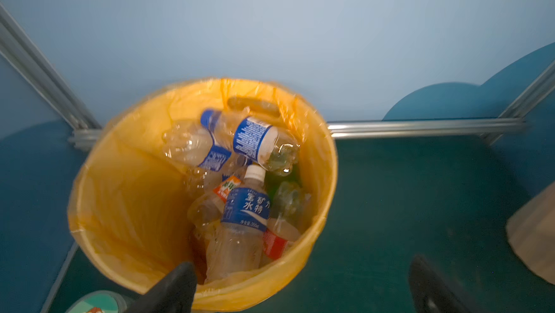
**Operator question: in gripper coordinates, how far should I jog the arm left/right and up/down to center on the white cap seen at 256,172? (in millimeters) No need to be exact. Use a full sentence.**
The gripper should go 57 mm to the left and 73 mm down.

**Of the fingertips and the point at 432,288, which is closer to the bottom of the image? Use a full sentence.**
The point at 432,288 is nearer the bottom of the image than the fingertips.

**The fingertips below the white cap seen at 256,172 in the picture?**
Yes.

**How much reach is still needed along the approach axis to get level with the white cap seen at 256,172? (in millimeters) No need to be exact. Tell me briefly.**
171 mm ahead.

